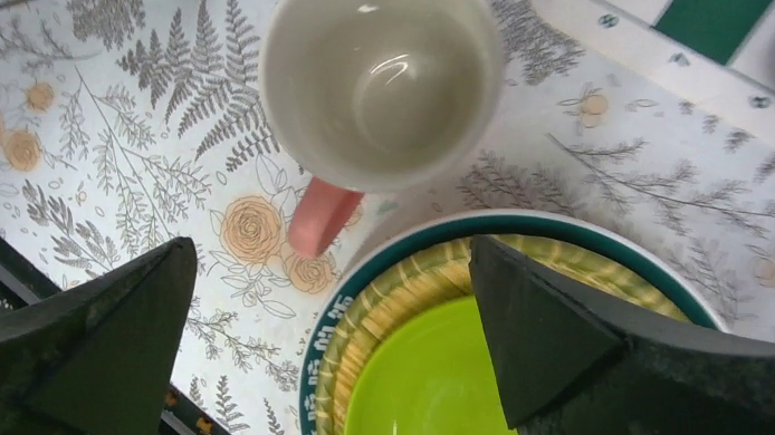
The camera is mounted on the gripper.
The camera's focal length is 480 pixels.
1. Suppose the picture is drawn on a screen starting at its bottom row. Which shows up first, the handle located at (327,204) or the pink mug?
the handle
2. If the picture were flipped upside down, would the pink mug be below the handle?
yes
